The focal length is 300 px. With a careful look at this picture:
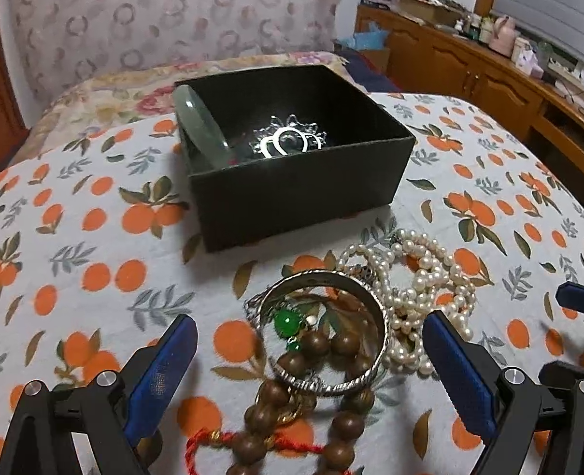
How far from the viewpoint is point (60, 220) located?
17.3 cm

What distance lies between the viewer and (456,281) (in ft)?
0.514

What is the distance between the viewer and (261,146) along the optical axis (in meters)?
0.219

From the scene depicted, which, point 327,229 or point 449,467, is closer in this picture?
point 449,467

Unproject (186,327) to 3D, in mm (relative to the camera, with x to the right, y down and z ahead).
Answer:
(-42, 36, 110)

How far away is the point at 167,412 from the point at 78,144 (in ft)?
0.877

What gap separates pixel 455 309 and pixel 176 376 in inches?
5.65

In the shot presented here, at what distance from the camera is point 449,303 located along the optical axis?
14.9 centimetres

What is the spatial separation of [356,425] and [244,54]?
2151 millimetres

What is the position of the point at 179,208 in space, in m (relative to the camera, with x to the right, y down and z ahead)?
(-0.075, -0.019, 0.186)

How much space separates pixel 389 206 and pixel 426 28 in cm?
167.3

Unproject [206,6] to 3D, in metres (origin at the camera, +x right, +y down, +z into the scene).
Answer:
(-0.566, -1.445, 1.392)

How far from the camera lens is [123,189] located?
19.6 cm

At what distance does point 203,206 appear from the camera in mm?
135

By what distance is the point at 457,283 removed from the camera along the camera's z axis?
15.6 centimetres

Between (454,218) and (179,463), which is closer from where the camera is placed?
(179,463)

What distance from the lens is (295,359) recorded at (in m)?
0.120

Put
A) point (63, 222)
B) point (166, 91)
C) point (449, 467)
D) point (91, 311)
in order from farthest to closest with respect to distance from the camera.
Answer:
point (166, 91)
point (63, 222)
point (91, 311)
point (449, 467)

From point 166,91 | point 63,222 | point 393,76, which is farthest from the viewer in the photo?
point 393,76

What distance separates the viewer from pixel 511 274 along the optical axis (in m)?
0.168

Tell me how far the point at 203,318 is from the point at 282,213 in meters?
0.069

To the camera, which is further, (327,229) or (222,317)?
(327,229)

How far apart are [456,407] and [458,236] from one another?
14.2 centimetres
